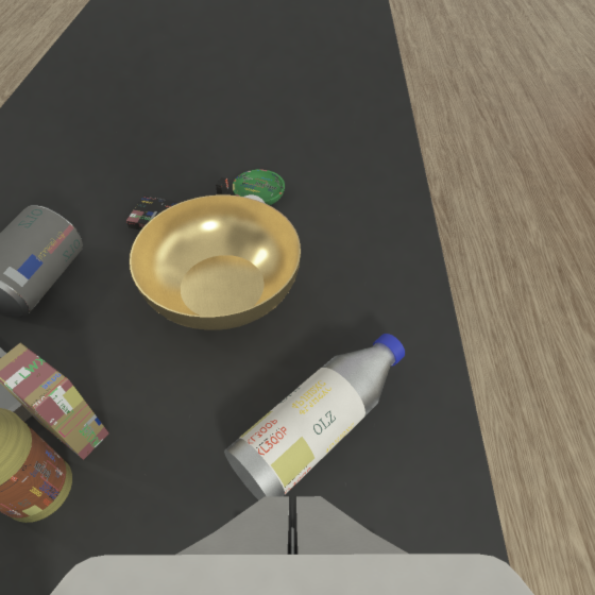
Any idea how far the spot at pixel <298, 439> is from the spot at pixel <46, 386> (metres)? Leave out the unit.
0.20
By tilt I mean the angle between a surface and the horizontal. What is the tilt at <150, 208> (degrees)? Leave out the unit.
0
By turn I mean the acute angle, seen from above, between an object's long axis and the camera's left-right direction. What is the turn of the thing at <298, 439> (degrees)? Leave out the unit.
44
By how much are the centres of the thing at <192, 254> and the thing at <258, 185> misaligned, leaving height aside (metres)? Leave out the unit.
0.18
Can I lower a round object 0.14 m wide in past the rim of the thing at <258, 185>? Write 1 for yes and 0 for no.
0
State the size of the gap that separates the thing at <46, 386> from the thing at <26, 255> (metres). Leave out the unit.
0.11
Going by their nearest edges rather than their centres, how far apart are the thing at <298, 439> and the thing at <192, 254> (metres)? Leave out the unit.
0.08
